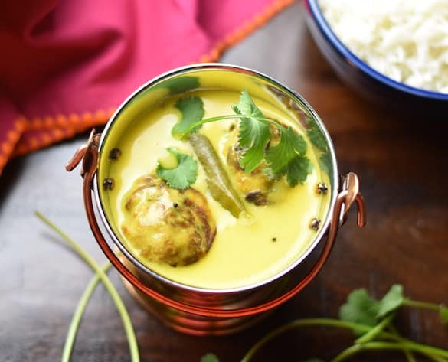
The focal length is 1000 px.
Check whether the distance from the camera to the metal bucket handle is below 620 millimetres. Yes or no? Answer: yes
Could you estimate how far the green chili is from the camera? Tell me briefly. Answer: 500 millimetres, roughly.
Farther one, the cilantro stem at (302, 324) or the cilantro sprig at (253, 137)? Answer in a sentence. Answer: The cilantro stem is deeper.
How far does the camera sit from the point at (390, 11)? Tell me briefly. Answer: Looks like 572 millimetres.
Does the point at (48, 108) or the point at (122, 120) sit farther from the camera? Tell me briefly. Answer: The point at (48, 108), by depth.
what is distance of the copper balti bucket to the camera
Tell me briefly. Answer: 505 millimetres.
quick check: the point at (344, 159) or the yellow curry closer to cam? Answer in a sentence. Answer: I'd say the yellow curry.
